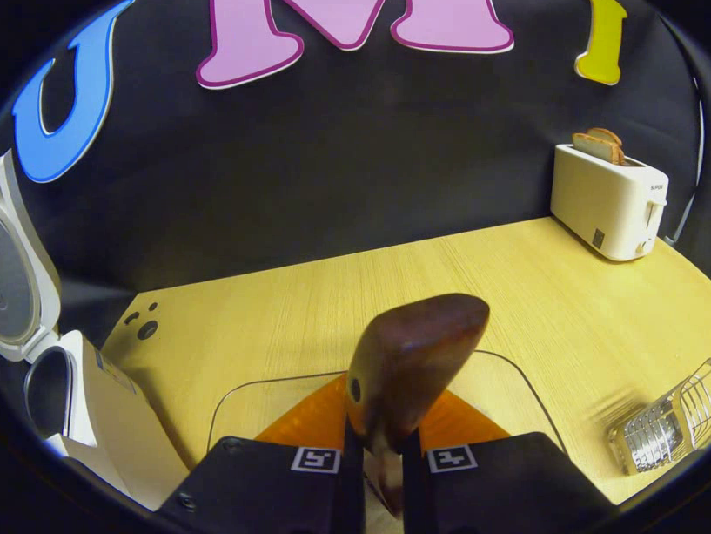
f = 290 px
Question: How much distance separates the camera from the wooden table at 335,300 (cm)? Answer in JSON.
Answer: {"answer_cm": 38.8}

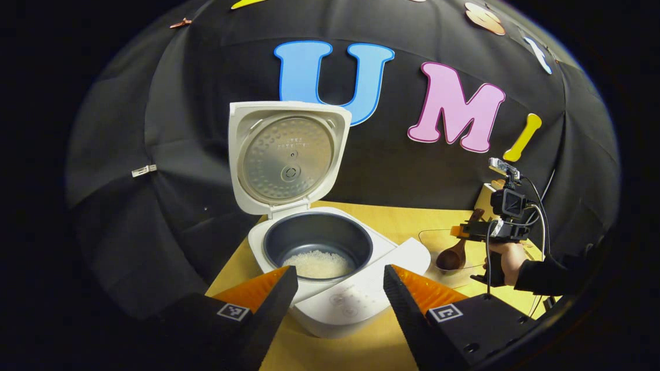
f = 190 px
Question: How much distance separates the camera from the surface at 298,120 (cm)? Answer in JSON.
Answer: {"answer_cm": 29.4}

